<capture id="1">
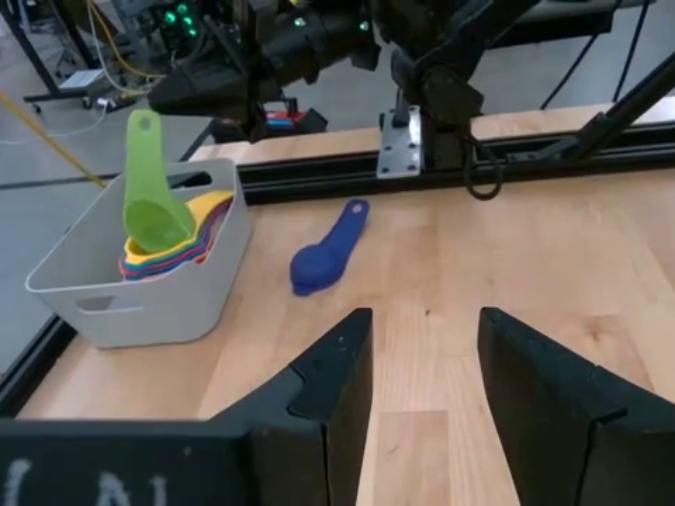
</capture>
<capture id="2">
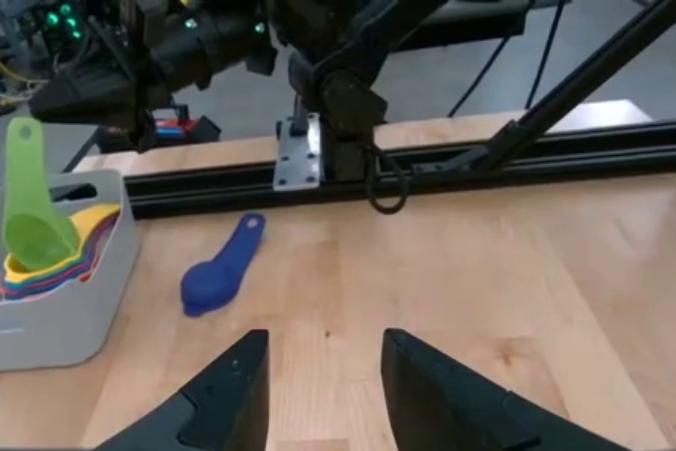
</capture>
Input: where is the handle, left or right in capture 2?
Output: left
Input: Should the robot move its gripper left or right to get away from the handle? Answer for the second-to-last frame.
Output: right
